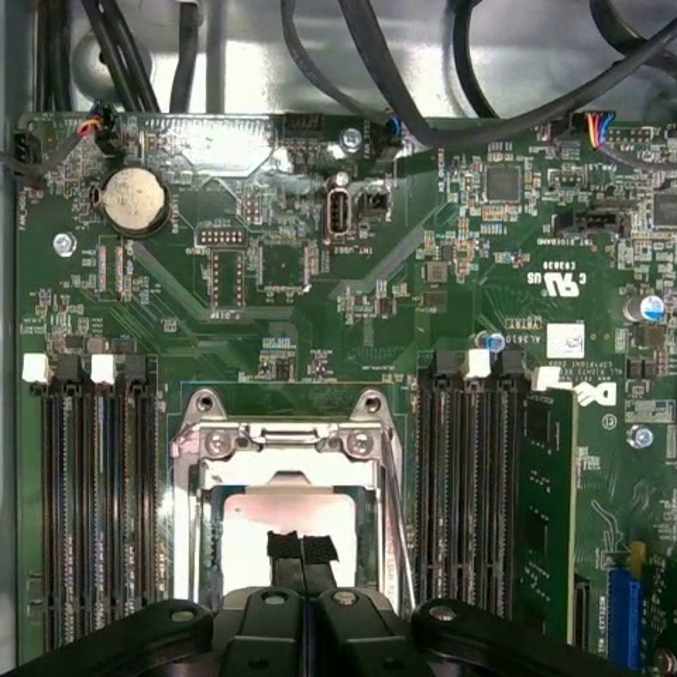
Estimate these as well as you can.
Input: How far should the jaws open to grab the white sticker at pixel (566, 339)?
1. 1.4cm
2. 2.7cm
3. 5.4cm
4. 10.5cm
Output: 1
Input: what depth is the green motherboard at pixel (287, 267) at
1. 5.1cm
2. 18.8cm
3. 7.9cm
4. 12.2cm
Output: 2
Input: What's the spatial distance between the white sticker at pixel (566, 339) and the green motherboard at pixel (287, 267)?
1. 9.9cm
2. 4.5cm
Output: 1
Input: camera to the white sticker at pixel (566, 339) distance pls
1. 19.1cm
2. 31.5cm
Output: 1
